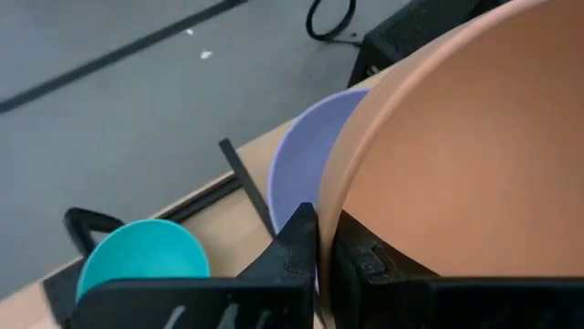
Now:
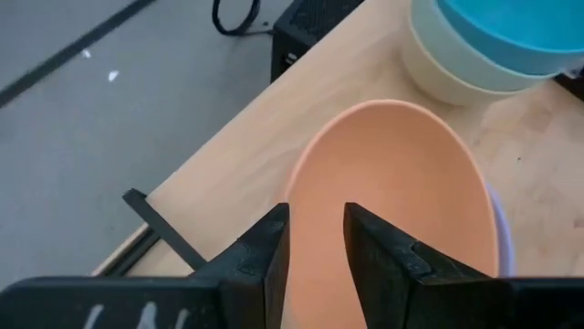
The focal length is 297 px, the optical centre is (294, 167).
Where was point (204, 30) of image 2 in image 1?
[295, 30]
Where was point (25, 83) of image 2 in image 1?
[135, 47]
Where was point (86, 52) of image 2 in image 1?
[189, 30]
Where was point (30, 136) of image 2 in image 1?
[127, 92]
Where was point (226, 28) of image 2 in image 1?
[316, 32]
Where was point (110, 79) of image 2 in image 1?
[203, 58]
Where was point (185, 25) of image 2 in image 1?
[279, 22]
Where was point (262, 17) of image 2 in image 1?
[352, 28]
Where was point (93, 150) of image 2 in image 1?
[173, 116]
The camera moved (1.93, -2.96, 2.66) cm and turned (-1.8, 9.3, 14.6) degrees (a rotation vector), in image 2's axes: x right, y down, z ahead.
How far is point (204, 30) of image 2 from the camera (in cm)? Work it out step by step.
Match in image 1: (295, 30)
Lens distortion: small
Without the rotation = (295, 30) rotated by (1.8, -9.3, -14.6) degrees = (209, 26)
Disparity in x = 209 - 204 = 5 px, too small to triangulate
Depth by eye: about 146.0 cm
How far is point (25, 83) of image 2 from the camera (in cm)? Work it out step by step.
Match in image 1: (135, 47)
Lens distortion: small
Without the rotation = (135, 47) rotated by (1.8, -9.3, -14.6) degrees = (33, 78)
Disparity in x = 33 - 25 = 8 px, too small to triangulate
Depth by eye: about 129.3 cm
